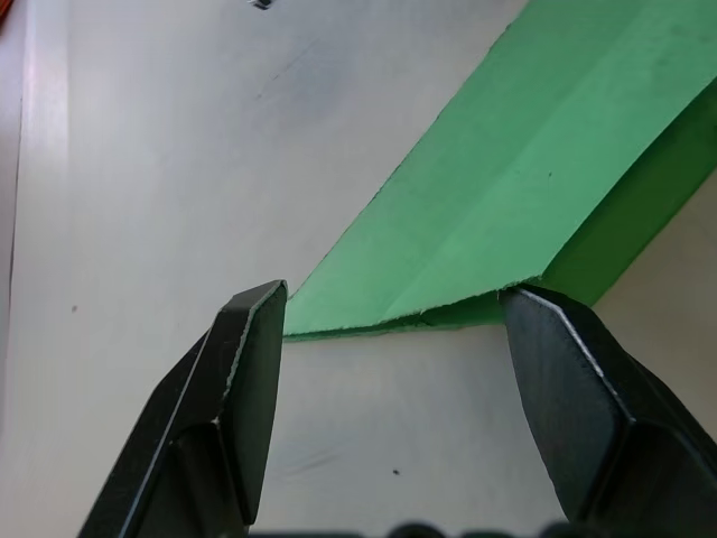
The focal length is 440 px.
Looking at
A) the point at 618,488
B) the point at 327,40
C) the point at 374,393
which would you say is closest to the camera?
the point at 618,488

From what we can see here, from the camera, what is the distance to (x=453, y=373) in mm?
110

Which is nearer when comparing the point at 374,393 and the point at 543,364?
the point at 543,364

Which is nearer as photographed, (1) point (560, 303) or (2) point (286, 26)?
(1) point (560, 303)

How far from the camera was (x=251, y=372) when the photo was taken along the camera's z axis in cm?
7.0

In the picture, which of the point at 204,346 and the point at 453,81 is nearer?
the point at 204,346

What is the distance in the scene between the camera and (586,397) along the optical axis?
0.065 metres

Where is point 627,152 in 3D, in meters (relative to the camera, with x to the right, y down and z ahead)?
(0.062, -0.026, 0.100)

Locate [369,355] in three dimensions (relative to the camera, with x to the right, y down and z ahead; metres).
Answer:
(0.003, 0.026, 0.129)

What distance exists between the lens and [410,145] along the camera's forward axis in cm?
14.8

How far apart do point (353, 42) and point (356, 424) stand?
0.145 m

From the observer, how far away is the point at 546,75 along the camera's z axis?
13.0 cm

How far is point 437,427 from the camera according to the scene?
0.352ft

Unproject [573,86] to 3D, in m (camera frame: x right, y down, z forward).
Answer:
(0.060, -0.051, 0.123)

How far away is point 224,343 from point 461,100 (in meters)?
0.114

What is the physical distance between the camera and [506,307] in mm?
90

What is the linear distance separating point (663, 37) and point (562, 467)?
0.343ft

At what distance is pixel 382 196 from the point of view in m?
0.148

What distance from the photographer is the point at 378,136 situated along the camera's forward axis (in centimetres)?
15.6

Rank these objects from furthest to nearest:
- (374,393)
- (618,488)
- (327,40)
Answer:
(327,40), (374,393), (618,488)

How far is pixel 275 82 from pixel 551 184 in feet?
0.443

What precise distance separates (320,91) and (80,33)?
0.259 meters

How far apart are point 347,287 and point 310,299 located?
1.5 cm
